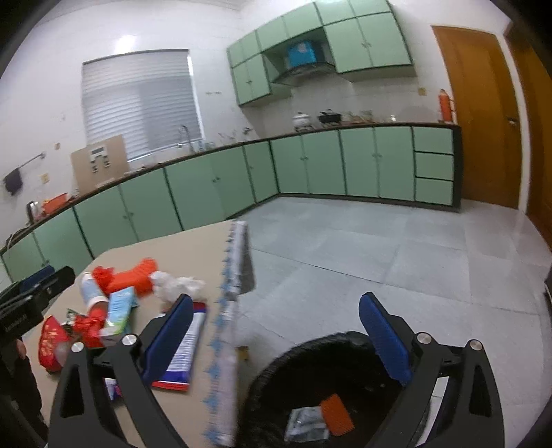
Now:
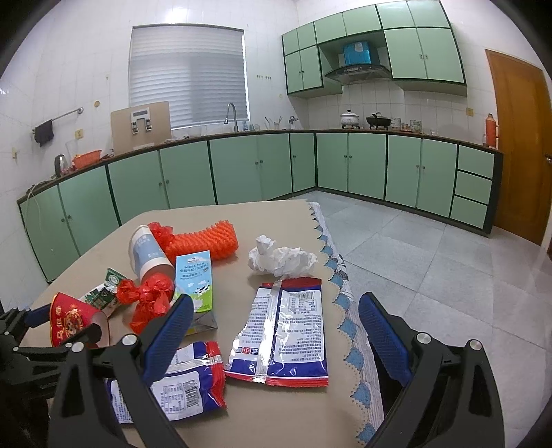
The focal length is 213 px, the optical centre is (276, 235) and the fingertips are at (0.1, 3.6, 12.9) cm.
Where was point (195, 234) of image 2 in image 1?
[127, 272]
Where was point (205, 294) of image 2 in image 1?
[123, 321]
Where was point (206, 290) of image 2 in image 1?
[124, 318]
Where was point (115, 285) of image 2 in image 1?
[73, 320]
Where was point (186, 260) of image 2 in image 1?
[117, 295]
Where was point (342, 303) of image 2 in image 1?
[218, 323]
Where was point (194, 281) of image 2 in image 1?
[120, 312]
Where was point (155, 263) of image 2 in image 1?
[95, 301]
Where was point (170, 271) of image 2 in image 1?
[106, 306]
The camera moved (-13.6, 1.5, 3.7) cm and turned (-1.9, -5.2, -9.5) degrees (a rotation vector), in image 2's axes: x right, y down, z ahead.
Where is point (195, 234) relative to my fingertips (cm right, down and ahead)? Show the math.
Same point in image 1: (127, 272)
Lens distortion: too large to triangulate
Depth ~ 32.6 cm
Right of the camera ~ -13.2 cm
Down from the camera ~ -0.1 cm
From the fingertips = (right, down, depth) - fingertips = (-13.2, -0.1, 32.6) - (0.1, 3.6, 12.9) = (-13.3, -3.7, 19.7) cm
If I closed now, would that point be between the fingertips? no
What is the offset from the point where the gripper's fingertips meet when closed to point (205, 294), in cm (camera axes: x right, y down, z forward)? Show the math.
Same point in image 1: (123, 321)
Lens distortion: too large to triangulate
Depth ~ 19.9 cm
Right of the camera ~ -7.1 cm
Down from the camera ~ 6.0 cm
From the fingertips = (right, down, depth) - fingertips = (-7.1, 6.0, 19.9) - (0.1, 3.6, 12.9) = (-7.2, 2.4, 7.0) cm
If I closed now, would that point be between the fingertips? no
